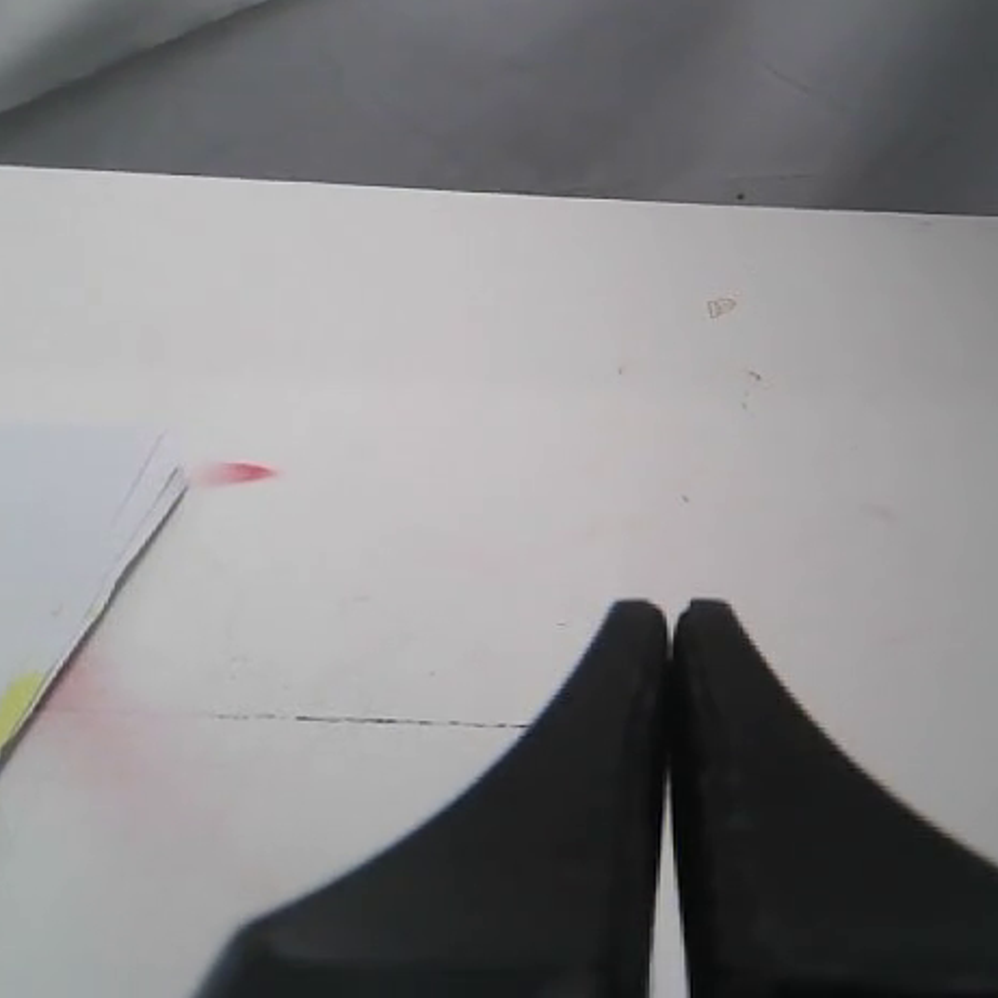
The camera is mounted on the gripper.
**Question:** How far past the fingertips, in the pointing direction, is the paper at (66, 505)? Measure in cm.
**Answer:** I'd say 27.7 cm.

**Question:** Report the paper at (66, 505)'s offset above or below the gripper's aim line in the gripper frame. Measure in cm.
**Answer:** Move the gripper 9.4 cm down.

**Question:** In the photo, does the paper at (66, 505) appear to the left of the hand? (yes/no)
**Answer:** yes

